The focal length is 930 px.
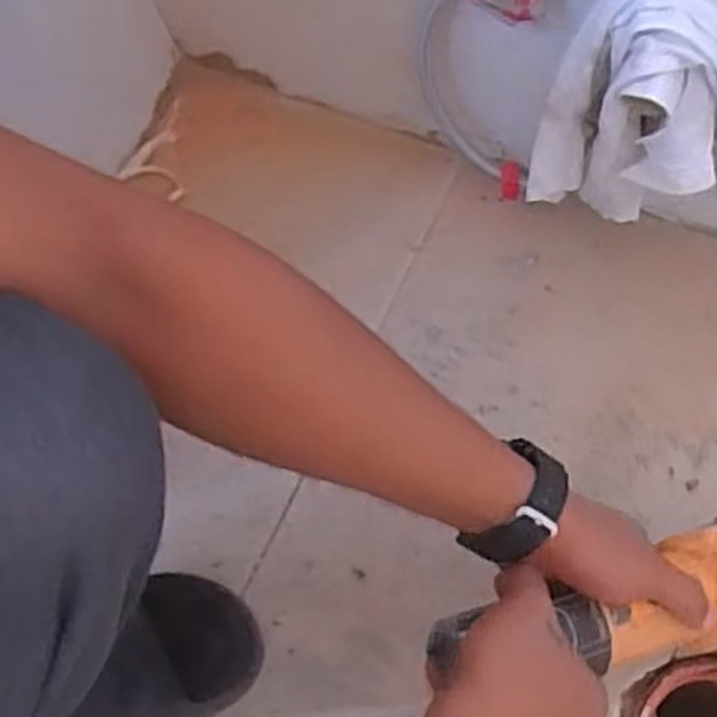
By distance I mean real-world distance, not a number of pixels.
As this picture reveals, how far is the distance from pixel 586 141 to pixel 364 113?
269 millimetres

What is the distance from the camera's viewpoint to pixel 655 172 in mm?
572

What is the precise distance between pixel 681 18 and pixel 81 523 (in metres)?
0.404

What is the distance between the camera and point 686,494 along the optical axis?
2.189ft

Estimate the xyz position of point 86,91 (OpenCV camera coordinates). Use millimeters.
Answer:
(-208, -207, 804)

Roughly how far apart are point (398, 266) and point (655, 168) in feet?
0.863

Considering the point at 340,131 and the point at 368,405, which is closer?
the point at 368,405

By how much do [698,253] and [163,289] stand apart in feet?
1.668

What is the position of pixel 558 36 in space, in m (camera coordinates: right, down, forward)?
(0.139, -0.220, 0.650)

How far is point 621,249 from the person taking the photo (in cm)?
76.1

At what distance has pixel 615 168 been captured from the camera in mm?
597

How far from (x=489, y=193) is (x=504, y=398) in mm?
191

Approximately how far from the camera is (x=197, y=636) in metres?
0.645

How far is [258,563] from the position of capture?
0.698 meters

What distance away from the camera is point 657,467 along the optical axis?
676 millimetres

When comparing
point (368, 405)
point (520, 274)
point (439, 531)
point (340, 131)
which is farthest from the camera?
point (340, 131)

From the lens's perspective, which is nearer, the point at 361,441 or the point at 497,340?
the point at 361,441

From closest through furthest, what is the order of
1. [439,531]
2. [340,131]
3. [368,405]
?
[368,405] < [439,531] < [340,131]

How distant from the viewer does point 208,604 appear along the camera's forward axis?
65.4 cm

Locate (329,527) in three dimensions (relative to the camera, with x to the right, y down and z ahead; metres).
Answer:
(-0.020, 0.127, 0.698)

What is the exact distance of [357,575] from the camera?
678 mm

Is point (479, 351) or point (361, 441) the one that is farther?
point (479, 351)

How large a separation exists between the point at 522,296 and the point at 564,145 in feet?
0.542
